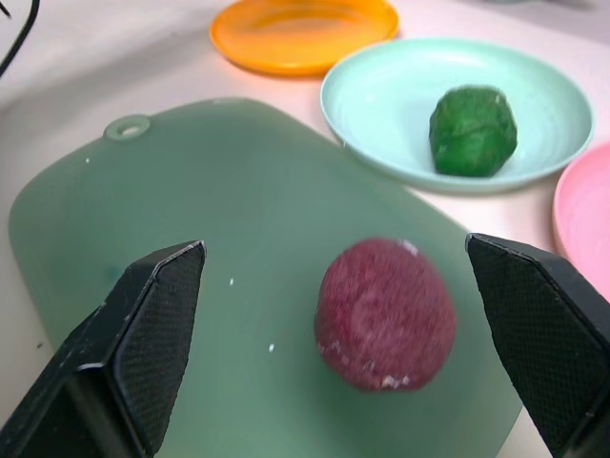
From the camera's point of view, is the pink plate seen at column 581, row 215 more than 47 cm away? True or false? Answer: false
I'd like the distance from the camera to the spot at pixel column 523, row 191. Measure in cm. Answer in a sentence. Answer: The distance between the camera and the spot at pixel column 523, row 191 comes out to 23.7 cm.
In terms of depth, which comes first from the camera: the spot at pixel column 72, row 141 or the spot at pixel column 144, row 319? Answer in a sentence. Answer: Checking the spot at pixel column 72, row 141 against the spot at pixel column 144, row 319, the one with less depth is the spot at pixel column 144, row 319.
